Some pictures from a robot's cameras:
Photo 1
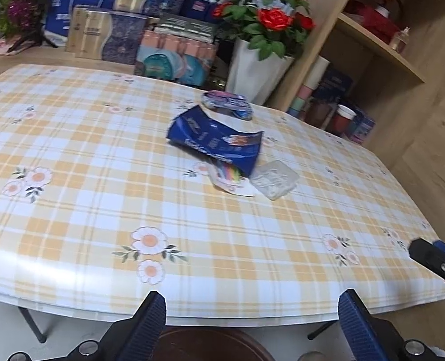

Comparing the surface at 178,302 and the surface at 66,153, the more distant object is the surface at 66,153.
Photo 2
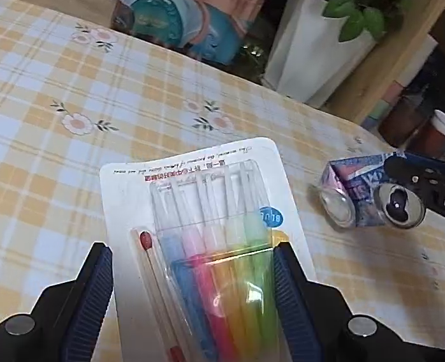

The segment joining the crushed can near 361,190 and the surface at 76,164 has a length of 263 mm.
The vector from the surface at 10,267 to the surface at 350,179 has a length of 306 mm.
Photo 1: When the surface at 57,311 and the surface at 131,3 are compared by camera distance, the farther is the surface at 131,3.
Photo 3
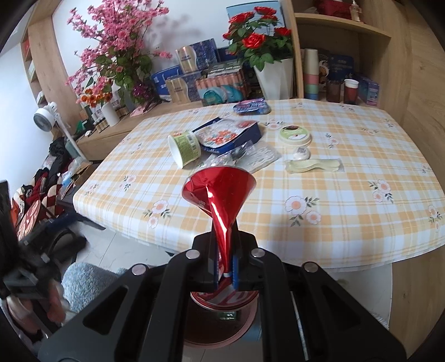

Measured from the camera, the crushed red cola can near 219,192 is 92 mm away.
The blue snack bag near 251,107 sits 547 mm from the camera.
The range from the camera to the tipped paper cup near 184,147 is 373 mm.
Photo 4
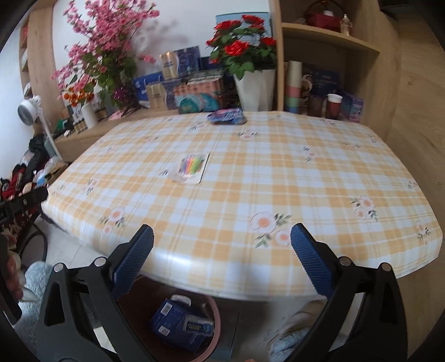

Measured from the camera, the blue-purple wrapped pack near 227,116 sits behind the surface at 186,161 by 143 mm.
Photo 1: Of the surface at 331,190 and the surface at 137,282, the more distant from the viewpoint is the surface at 331,190.
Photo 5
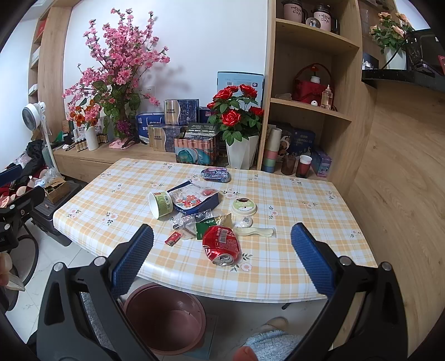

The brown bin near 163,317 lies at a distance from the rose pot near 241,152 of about 840 mm.
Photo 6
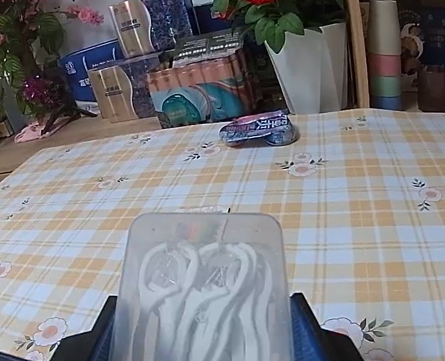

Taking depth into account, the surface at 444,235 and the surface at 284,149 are 288 mm apart.
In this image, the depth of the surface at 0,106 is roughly 1122 mm.
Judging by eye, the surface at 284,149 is 553 mm from the camera.
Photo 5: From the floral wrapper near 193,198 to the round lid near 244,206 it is 170 mm.
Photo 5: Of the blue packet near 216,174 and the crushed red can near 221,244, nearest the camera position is the crushed red can.
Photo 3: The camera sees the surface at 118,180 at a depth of 458 mm.
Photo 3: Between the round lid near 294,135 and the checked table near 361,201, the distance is 223 mm.
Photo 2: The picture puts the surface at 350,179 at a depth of 372 mm.
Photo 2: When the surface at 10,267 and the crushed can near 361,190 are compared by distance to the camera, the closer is the surface at 10,267.
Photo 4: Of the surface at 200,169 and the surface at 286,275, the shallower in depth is the surface at 286,275.
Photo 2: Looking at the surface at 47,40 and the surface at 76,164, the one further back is the surface at 47,40.
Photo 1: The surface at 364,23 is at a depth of 765 mm.
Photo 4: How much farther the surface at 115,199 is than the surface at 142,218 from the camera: 43 mm.
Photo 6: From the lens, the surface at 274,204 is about 426 mm away.
